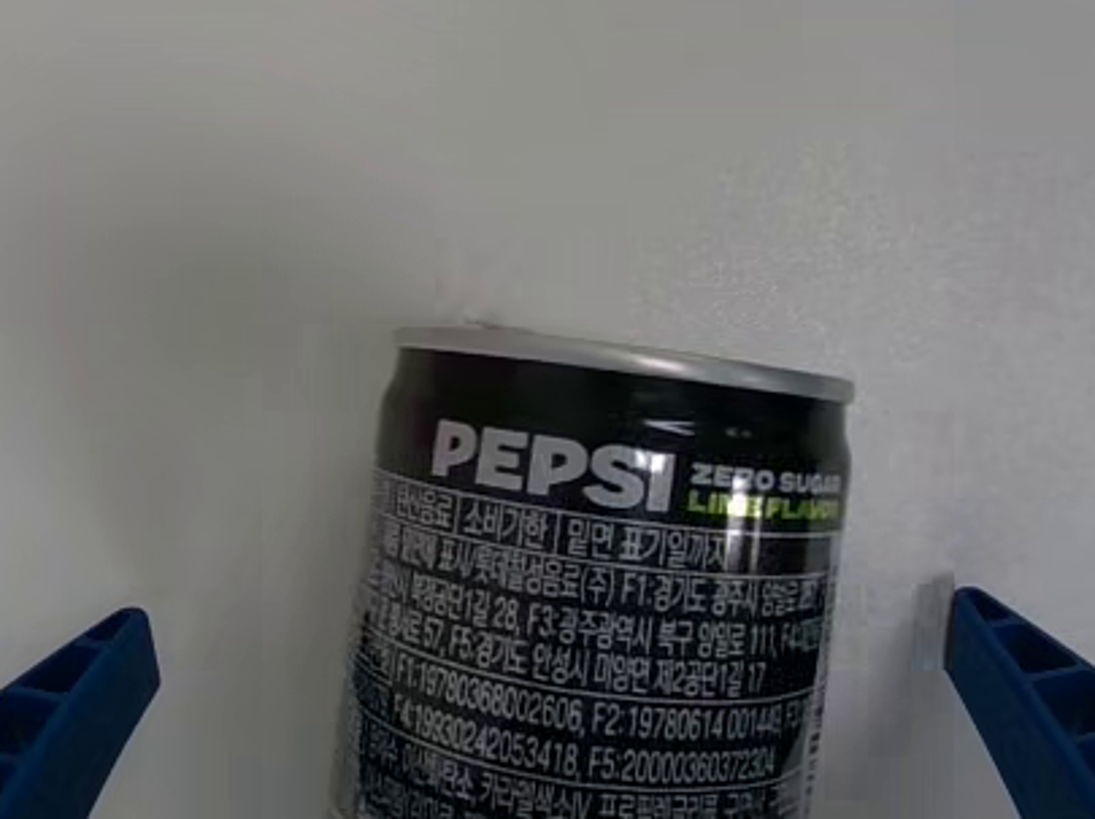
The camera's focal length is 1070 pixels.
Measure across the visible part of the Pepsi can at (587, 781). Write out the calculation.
True span ≈ 4.9 cm
Edge pixels: (336, 751), (803, 808)
Apparent span = √((803 − 336)² + (808 − 751)²) = 470 px
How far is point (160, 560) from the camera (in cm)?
14.7
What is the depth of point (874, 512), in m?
0.141
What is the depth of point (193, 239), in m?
0.150
